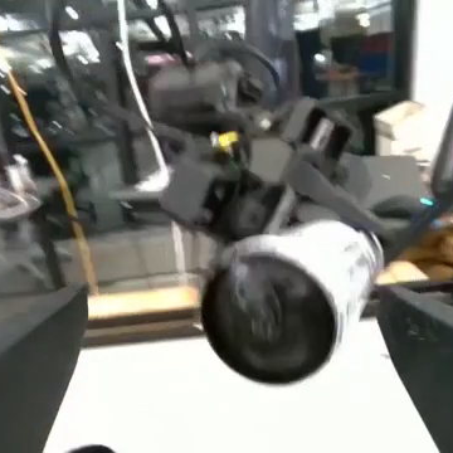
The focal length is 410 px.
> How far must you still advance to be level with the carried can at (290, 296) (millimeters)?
41 millimeters.
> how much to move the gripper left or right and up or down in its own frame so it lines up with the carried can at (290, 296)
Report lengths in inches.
Right by 1.1 inches, down by 0.8 inches.
